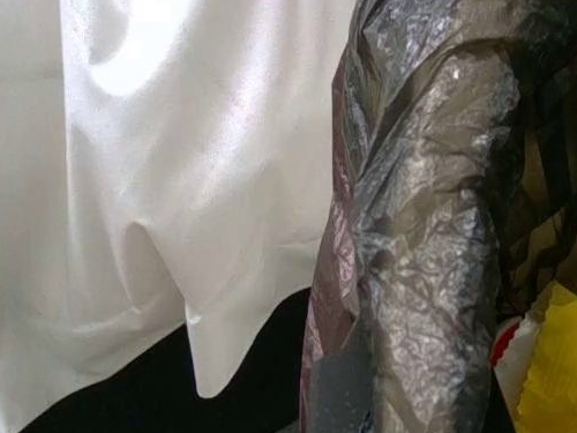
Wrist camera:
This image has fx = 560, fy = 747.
Find the folded dark liner and give the pixel. -> (424, 255)
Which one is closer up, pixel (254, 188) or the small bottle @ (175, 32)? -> Small bottle not found.
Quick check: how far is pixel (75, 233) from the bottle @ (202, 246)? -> Bottle not visible.
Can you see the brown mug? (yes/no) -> No.
